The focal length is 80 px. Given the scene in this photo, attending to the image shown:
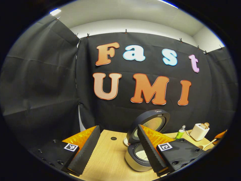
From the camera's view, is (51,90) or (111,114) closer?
(51,90)

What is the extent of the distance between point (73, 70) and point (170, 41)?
1318mm

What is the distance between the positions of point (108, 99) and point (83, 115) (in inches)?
17.87

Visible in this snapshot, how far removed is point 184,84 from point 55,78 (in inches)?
51.86

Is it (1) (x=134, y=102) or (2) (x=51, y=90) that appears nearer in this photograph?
(2) (x=51, y=90)

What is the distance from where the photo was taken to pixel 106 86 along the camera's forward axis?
0.840 m

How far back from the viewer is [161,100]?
2.398ft

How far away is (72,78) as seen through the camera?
816 millimetres

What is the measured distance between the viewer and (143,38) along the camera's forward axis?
2.474 ft

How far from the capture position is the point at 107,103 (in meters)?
0.859

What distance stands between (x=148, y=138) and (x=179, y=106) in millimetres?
879

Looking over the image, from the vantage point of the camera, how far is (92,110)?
0.981 metres

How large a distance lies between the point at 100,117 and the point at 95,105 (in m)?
0.184

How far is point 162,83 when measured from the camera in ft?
2.375

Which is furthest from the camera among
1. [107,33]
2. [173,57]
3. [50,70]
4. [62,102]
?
[107,33]

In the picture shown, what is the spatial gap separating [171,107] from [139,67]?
1.956ft

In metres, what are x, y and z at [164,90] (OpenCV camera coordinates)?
(0.442, 0.002, 0.724)

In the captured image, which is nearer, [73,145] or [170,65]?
[73,145]

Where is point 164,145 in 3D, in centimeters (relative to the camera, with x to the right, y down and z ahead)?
(5.3, 7.1, 6.2)

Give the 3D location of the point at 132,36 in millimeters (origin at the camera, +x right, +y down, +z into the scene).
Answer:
(164, -751, 775)

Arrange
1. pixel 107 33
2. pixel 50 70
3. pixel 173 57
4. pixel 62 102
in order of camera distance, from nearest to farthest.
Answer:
pixel 50 70 → pixel 62 102 → pixel 173 57 → pixel 107 33

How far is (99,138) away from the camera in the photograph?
0.590 m

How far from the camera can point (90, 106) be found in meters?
0.969
